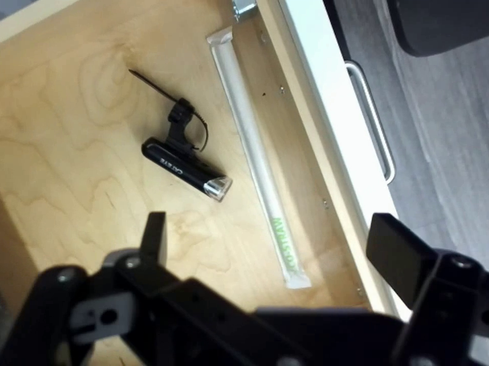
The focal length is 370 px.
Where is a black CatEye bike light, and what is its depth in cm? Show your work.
Position in the image: (181, 166)
Opposite edges: (157, 164), (193, 106)
Size in pixels = √((193 - 157)² + (164 - 106)²) = 68 px
Physical size ≈ 6.0 cm
Distance from the camera = focal length × physical size / size in pixels = 370 × 6.0 / 68 = 32.6 cm
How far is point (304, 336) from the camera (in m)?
0.09
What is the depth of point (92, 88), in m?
0.35
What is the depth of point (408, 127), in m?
0.98
